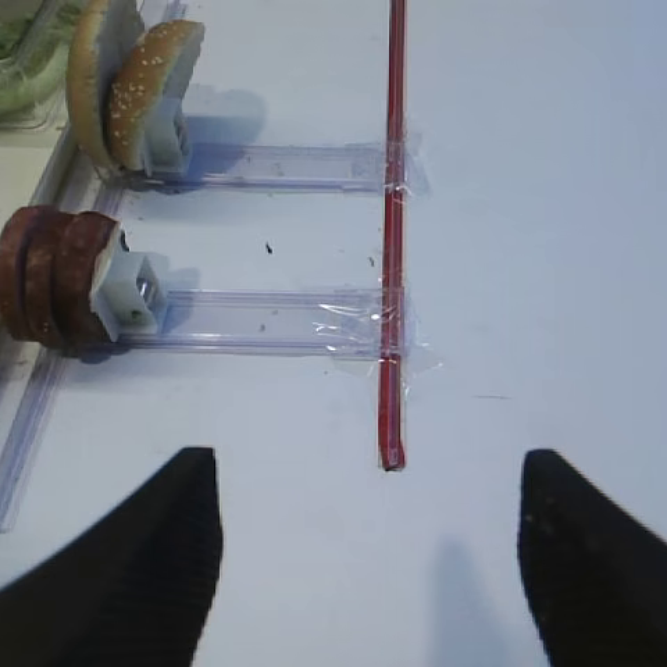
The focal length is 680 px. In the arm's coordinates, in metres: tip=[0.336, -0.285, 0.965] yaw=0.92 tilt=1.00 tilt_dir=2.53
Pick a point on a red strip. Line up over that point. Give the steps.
Red strip: at (392, 242)
Where the gripper would land: (388, 662)
Error right in the picture ≈ 0.006 m
Error up in the picture ≈ 0.210 m
Picture right, in the arm's axes = (cos(yaw), sin(yaw)) = (cos(0.92), sin(0.92)) = (0.606, 0.796)
Picture up, in the arm's axes = (-sin(yaw), cos(yaw)) = (-0.796, 0.606)
Move = error right · picture right + error up · picture up = 0.006 · (0.606, 0.796) + 0.210 · (-0.796, 0.606) = (-0.164, 0.132) m
New position = tip + move = (0.336, -0.285) + (-0.164, 0.132) = (0.172, -0.153) m
Length of the move = √((-0.164)² + 0.132²) = 0.211 m
Lined up already (within 0.02 m)? 0.211 ≥ 0.02, so no
